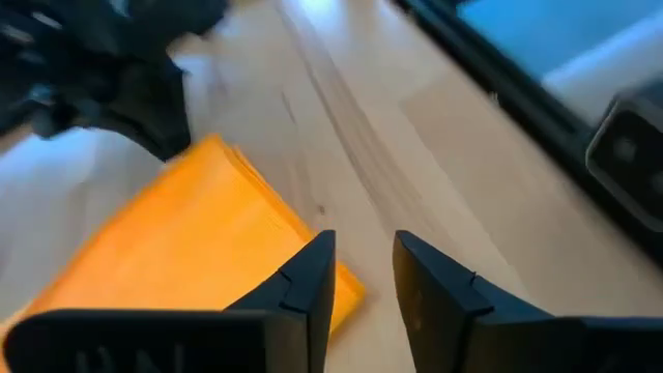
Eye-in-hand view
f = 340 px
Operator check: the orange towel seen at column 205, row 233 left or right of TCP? left
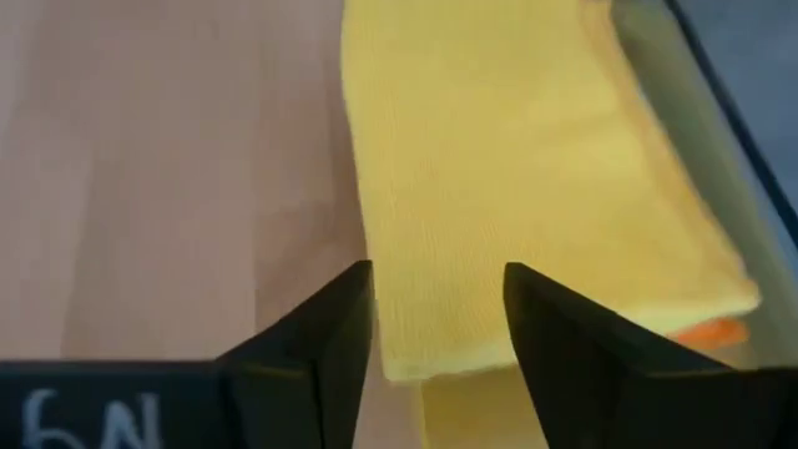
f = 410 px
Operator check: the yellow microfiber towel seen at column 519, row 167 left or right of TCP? right
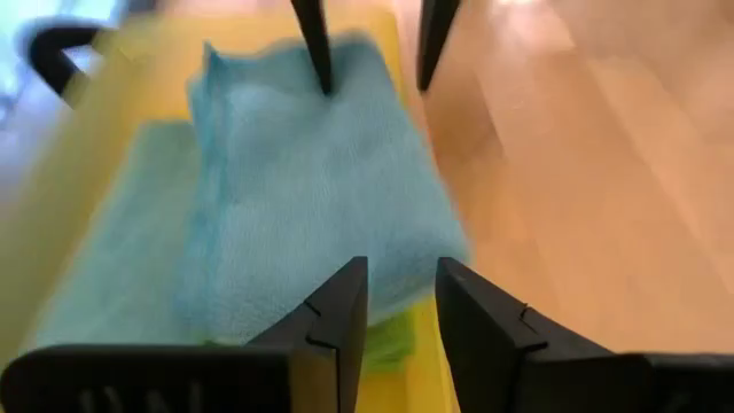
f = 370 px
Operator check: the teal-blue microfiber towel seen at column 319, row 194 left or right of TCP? left
